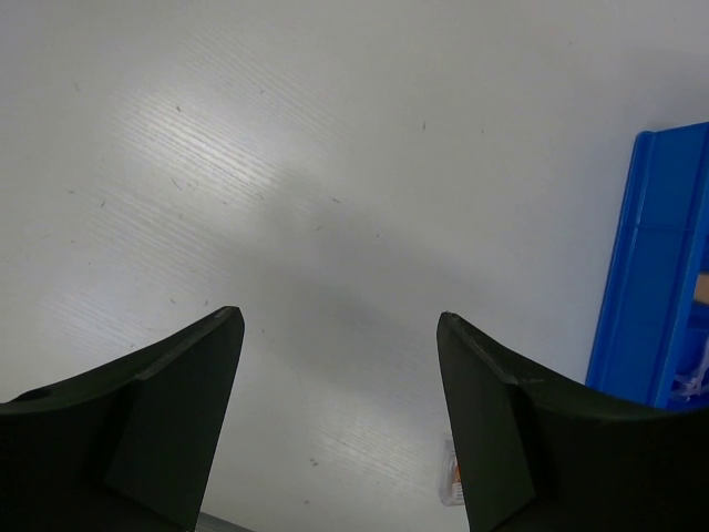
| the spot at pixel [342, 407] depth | 38.6 cm |
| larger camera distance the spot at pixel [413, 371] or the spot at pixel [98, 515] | The spot at pixel [413, 371] |
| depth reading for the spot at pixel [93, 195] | 32.4 cm |
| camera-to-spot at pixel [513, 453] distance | 7.9 cm |
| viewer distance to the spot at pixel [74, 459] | 6.2 cm |
